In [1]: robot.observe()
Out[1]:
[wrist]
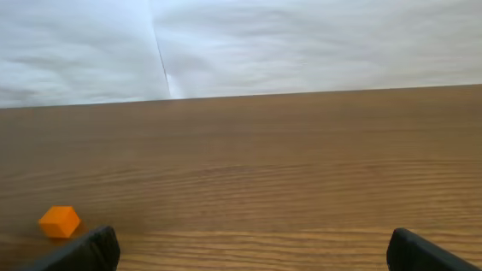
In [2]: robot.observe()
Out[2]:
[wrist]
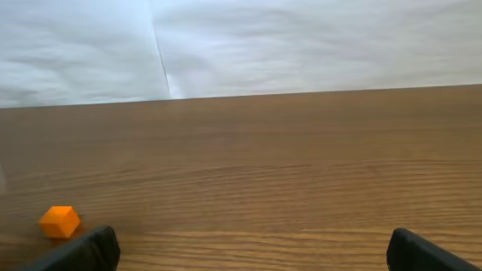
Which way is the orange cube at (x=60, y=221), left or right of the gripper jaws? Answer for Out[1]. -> left
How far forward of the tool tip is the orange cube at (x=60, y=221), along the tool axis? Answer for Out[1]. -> 171 mm
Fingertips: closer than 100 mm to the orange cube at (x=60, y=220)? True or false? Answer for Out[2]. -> false
